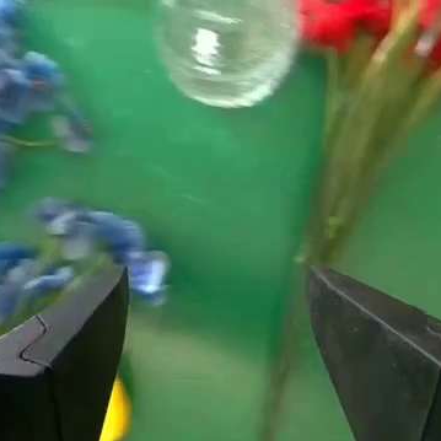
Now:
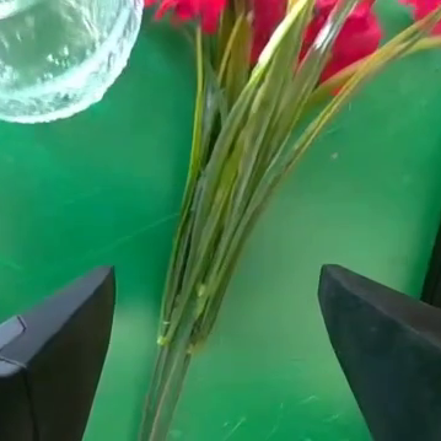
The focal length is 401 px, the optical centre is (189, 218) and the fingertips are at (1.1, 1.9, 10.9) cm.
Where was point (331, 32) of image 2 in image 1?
[430, 41]
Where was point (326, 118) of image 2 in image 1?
[429, 99]
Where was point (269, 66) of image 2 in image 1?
[384, 65]
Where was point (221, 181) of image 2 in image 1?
[346, 145]
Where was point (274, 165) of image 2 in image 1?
[388, 136]
